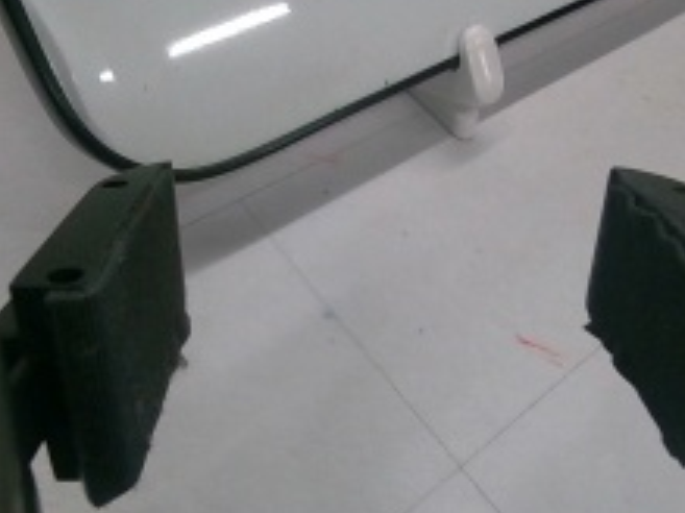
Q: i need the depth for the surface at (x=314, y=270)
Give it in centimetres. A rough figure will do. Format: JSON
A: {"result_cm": 18}
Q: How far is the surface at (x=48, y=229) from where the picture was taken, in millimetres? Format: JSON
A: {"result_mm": 173}
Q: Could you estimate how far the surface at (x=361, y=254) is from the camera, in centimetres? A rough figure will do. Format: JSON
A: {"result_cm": 19}
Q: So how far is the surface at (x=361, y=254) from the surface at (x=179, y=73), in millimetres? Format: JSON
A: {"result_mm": 67}
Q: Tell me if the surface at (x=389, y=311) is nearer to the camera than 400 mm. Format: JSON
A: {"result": true}
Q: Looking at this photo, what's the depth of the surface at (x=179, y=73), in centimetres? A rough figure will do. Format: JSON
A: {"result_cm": 15}
